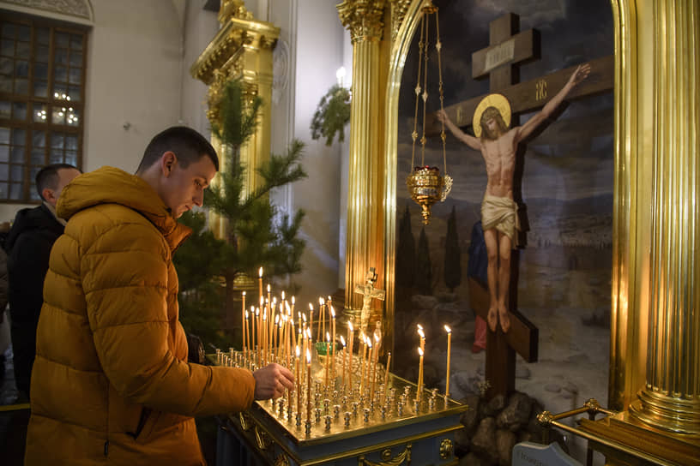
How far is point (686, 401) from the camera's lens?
1823mm

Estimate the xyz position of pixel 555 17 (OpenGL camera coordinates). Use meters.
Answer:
(1.07, 1.12, -2.54)

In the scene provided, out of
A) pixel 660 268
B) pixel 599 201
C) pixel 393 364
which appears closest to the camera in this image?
pixel 660 268

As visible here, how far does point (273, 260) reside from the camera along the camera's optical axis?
4.12m

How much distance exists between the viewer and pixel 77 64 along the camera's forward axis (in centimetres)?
959

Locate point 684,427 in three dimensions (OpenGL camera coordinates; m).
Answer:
(1.23, -0.72, -1.81)

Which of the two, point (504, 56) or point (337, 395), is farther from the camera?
point (504, 56)

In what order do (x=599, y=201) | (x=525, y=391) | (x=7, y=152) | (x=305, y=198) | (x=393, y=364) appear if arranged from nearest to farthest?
1. (x=599, y=201)
2. (x=525, y=391)
3. (x=393, y=364)
4. (x=305, y=198)
5. (x=7, y=152)

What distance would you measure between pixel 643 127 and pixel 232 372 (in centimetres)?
193

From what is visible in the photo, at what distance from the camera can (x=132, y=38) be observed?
9.73 meters

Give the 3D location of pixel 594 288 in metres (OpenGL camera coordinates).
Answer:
(1.15, -0.26, -2.29)

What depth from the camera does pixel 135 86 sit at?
9734 millimetres

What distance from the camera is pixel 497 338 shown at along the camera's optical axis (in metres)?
2.90

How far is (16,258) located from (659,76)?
9.95ft

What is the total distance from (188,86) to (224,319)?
6.94m

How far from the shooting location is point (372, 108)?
4.07 metres

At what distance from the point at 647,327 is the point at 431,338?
1638 millimetres

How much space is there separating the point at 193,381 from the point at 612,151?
1.99m

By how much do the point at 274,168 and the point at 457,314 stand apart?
1.91m

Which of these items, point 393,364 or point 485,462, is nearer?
point 485,462

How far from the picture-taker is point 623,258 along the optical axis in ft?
7.07

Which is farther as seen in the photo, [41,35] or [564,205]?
[41,35]

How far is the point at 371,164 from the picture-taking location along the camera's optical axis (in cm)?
407
